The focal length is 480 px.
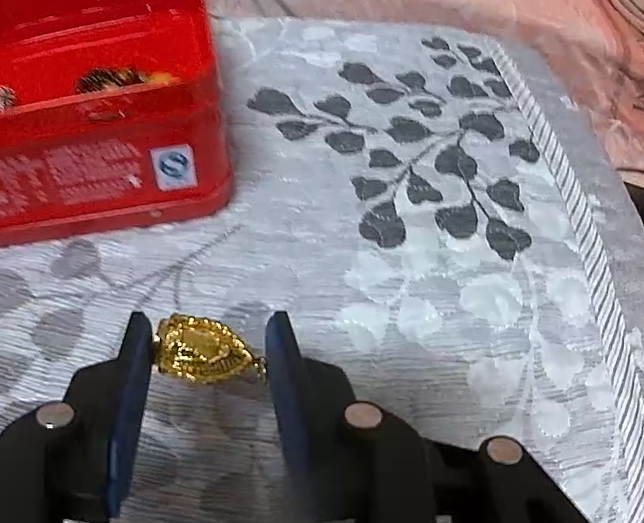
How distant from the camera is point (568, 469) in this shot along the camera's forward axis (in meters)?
0.143

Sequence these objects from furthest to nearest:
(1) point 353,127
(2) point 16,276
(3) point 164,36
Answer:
(3) point 164,36, (1) point 353,127, (2) point 16,276

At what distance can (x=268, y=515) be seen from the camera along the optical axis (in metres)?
0.130

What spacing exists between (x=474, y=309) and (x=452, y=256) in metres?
0.026

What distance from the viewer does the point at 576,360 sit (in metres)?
0.169

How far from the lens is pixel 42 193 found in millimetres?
161

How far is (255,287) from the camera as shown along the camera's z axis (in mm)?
179

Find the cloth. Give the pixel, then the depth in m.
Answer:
[441,245], 0.198 m

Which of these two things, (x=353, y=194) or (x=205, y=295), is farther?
(x=353, y=194)

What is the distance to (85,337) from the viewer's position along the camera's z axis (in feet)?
0.518

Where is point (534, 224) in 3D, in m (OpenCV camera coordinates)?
(0.101, -0.015, 0.209)

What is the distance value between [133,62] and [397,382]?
9.94 inches

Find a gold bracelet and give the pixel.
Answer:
(204,348)

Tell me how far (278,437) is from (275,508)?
0.024 m

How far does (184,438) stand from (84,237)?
0.099m

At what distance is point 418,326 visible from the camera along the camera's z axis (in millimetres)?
174

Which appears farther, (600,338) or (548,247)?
(548,247)

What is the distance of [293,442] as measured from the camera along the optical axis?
8.4 centimetres

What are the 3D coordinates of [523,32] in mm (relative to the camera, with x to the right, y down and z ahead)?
(290, -291, 553)
